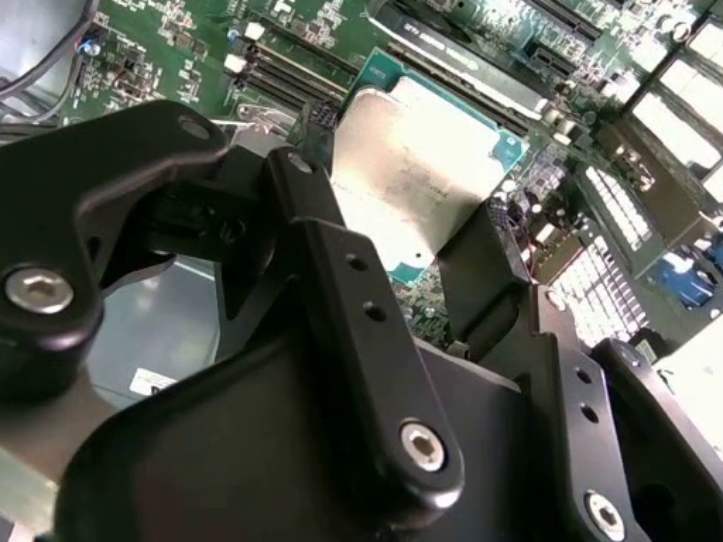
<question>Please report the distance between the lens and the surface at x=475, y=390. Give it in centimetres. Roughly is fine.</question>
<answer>9</answer>
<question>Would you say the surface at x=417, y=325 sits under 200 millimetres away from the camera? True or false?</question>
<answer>False.</answer>
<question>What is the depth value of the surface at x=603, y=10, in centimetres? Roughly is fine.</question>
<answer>29</answer>
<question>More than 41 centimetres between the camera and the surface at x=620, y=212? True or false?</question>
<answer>False.</answer>
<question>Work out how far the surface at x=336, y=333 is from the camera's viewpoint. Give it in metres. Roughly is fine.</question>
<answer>0.08</answer>
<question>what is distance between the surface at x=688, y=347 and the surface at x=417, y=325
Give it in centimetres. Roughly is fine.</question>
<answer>22</answer>
